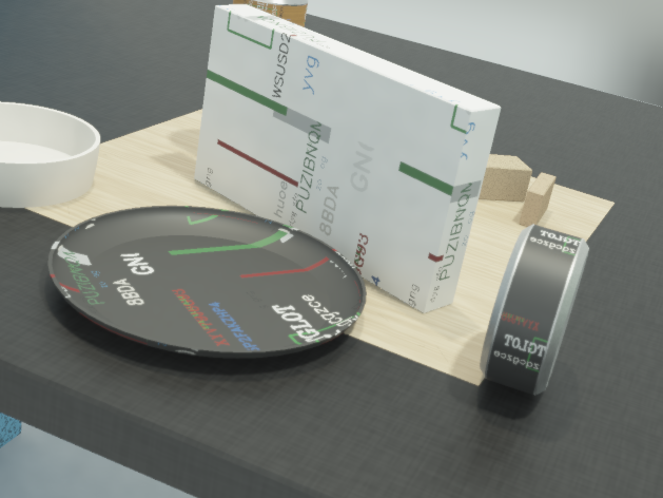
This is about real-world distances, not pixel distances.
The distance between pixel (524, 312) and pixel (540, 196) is 272 mm.
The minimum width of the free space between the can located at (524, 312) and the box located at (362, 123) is 42 mm.
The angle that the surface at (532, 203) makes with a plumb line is 0 degrees.
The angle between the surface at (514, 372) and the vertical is 28 degrees.
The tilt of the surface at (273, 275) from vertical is 90 degrees.
